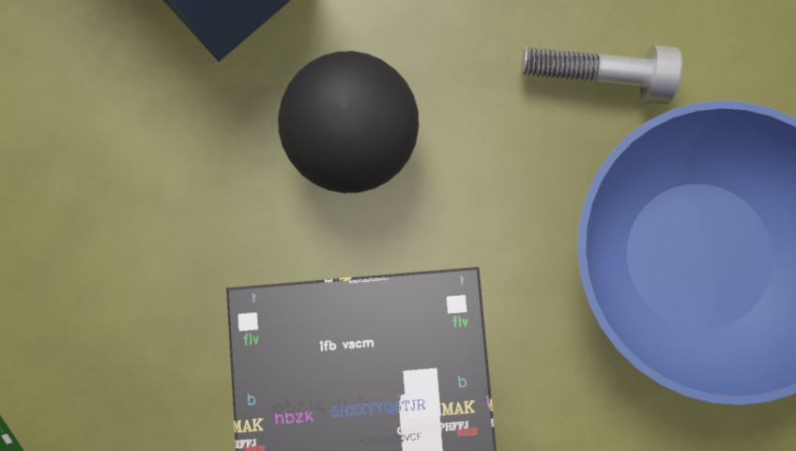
Prompt: Estimate the real-world distance between the bowl @ 699,251 and the ball @ 348,121. (Unit: cm)
Response: 15.3 cm

Prompt: The bowl @ 699,251 is how far from the camera, in cm?
Response: 32.5 cm

Prompt: between the point at 377,344 and the point at 748,171 which is further from camera
Response: the point at 748,171

Prompt: Find the distance between the point at 176,425 and the camera. (Unit: cm)
Response: 32.2 cm

Prompt: Which is closer to the camera if you compare the point at 603,84 and the point at 300,97?
Response: the point at 300,97

